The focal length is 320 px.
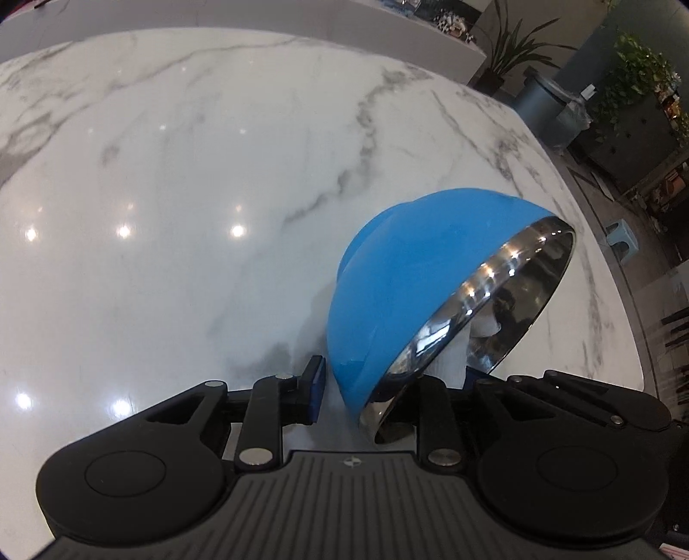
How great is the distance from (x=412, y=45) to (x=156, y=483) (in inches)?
60.84

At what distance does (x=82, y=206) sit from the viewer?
0.15m

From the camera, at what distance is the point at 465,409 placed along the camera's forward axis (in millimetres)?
88

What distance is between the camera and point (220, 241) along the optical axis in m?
0.18

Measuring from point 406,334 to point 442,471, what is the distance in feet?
0.12

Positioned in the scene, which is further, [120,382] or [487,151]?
[487,151]

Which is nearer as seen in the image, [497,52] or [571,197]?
[571,197]

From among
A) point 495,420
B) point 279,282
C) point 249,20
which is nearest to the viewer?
point 495,420

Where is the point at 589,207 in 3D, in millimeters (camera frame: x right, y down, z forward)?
(1519, -501, 1584)

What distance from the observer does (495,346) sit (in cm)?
16.4

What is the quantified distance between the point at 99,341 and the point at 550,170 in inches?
23.79

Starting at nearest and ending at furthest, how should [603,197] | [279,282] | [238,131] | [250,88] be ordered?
[279,282] < [238,131] < [250,88] < [603,197]

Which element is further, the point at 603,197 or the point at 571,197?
the point at 603,197

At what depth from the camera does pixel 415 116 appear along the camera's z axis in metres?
0.33

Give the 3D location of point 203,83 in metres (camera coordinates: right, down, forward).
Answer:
(-0.137, -0.189, 0.233)

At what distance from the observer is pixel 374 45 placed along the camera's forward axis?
1.08m

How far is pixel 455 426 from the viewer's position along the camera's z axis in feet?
0.23

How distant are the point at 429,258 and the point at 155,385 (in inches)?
5.41

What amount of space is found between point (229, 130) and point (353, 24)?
1.21 meters

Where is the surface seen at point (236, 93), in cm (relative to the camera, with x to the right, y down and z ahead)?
(-10.3, -17.5, 24.1)

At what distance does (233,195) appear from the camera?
194 mm

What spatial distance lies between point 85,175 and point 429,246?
22.8cm

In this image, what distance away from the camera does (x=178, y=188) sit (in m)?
0.18
